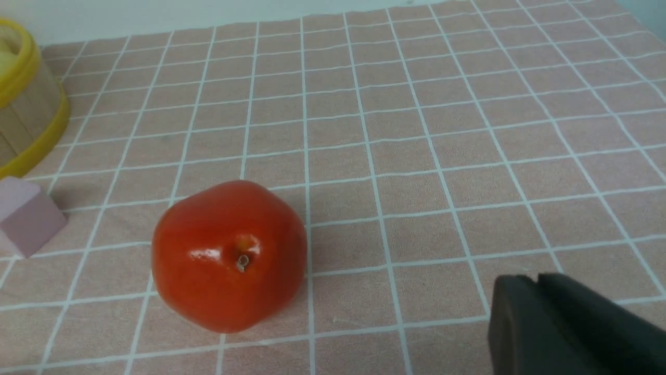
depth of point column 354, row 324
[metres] 0.256 meters
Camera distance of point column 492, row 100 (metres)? 0.388 meters
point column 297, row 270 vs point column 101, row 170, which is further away point column 101, row 170
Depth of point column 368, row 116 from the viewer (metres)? 0.387 meters
